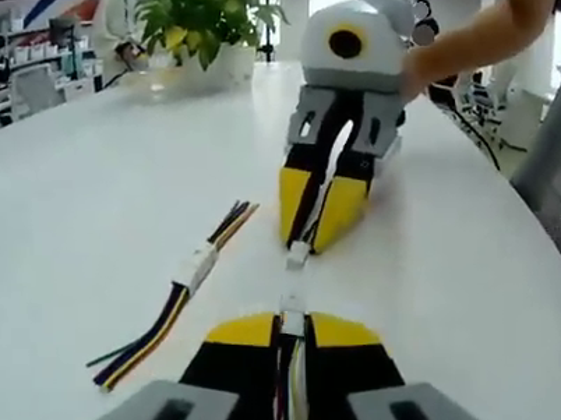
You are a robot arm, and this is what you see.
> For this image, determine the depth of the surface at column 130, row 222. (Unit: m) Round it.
I'd say 0.20 meters.
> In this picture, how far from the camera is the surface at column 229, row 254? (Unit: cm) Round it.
I'd estimate 17 centimeters.
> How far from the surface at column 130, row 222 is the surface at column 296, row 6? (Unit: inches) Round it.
Best guess: 227 inches.
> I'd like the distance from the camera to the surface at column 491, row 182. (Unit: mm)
249 millimeters, roughly.
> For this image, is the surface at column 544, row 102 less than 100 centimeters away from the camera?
No
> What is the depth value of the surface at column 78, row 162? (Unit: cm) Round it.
It's 31 centimeters away.
